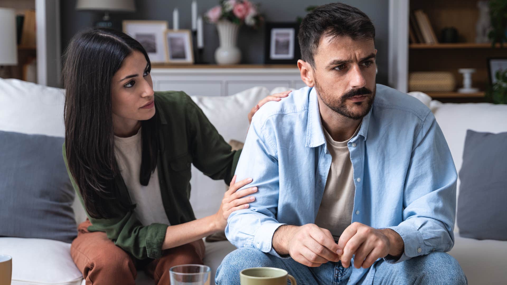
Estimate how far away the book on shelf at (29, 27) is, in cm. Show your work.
Edge pixels: (28, 10), (27, 48)
True size ≈ 29.1 cm
Size in the image = sqrt((28 - 27)^2 + (48 - 10)^2) = 38 px
Focal length ≈ 510 px
Depth = focal length * true size / size in the image = 510 * 29.1 / 38 = 390.6 cm
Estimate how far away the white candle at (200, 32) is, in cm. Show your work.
Edge pixels: (199, 16), (200, 48)
True size ≈ 25.1 cm
Size in the image = sqrt((200 - 199)^2 + (48 - 16)^2) = 32 px
Depth = focal length * true size / size in the image = 510 * 25.1 / 32 = 400.0 cm
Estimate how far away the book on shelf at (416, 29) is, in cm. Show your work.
Edge pixels: (410, 11), (422, 43)
True size ≈ 26.5 cm
Size in the image = sqrt((422 - 410)^2 + (43 - 11)^2) = 34 px
Depth = focal length * true size / size in the image = 510 * 26.5 / 34 = 397.5 cm
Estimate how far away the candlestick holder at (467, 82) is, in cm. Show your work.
Edge pixels: (468, 68), (468, 93)
True size ≈ 19.9 cm
Size in the image = 93 - 68 = 25 px
Depth = focal length * true size / size in the image = 510 * 19.9 / 25 = 406.0 cm
